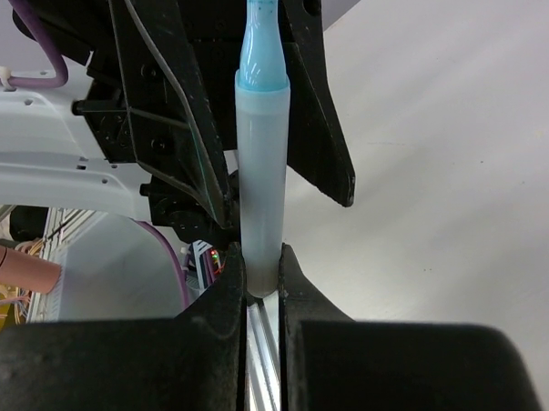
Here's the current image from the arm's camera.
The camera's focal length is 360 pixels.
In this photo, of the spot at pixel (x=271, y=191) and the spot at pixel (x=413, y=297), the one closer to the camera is the spot at pixel (x=271, y=191).
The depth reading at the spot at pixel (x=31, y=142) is 28.0 centimeters.
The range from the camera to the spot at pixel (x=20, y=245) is 126.4 centimeters.
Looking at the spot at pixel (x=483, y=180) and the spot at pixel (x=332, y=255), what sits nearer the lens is the spot at pixel (x=483, y=180).
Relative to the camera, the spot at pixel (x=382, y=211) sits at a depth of 36.5 centimeters.
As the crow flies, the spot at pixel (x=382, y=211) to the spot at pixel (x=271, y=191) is 27.6 centimeters.
